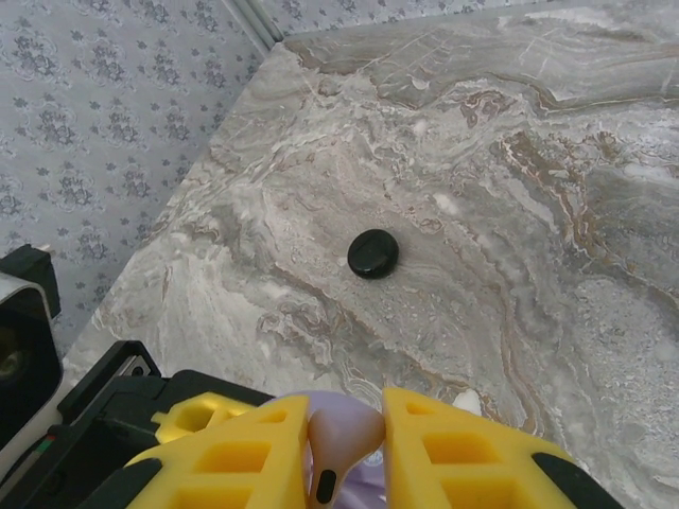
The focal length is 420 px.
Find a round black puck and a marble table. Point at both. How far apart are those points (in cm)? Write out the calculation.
Round black puck: pixel (373, 253), depth ~ 37.7 cm
Marble table: pixel (530, 159), depth ~ 36.7 cm
Difference across the image ~ 16.3 cm
Depth difference = 37.7 - 36.7 = 1.0 cm
Distance = sqrt(difference across the image**2 + depth difference**2) = sqrt(16.3**2 + 1.0**2) = 16.3 cm
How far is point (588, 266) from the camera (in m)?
0.302
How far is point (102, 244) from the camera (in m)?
0.634
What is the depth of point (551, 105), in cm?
38.3
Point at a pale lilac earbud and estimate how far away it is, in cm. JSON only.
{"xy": [342, 443], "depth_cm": 8.1}
